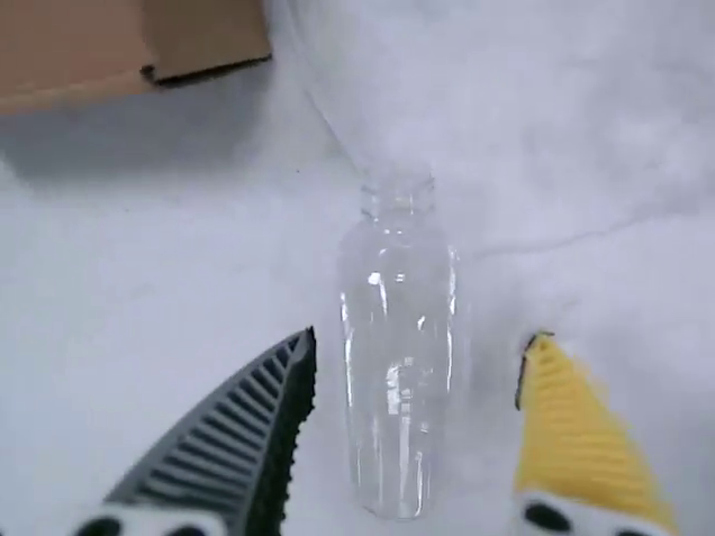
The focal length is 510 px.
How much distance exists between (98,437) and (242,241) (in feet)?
0.638

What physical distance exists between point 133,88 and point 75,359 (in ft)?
0.680

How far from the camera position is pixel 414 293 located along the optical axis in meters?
0.175

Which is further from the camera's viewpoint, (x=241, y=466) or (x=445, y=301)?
(x=445, y=301)

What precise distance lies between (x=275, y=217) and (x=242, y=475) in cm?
11.3

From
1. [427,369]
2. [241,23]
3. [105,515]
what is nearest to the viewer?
[105,515]

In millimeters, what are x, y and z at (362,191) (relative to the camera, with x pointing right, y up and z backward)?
(2, 25, -166)

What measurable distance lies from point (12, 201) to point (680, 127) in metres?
0.266

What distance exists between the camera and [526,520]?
74mm

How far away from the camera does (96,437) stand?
12.17 inches

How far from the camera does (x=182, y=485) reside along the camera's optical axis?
8.1 centimetres

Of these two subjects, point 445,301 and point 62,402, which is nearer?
point 445,301

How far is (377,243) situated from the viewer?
0.172 m

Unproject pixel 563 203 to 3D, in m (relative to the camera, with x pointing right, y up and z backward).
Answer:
(0.058, 0.018, -0.143)

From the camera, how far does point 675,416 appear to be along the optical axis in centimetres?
15.7

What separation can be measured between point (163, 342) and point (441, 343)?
0.138 metres

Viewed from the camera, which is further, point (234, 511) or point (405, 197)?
point (405, 197)

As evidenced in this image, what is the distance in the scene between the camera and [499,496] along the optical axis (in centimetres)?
20.2

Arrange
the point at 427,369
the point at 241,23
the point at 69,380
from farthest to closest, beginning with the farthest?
1. the point at 69,380
2. the point at 427,369
3. the point at 241,23

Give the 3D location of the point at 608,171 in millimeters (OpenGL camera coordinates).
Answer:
(66, 26, -135)

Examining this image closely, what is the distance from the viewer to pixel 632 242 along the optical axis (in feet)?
0.459

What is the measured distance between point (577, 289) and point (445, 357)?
5.3cm

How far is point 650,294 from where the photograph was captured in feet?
0.473
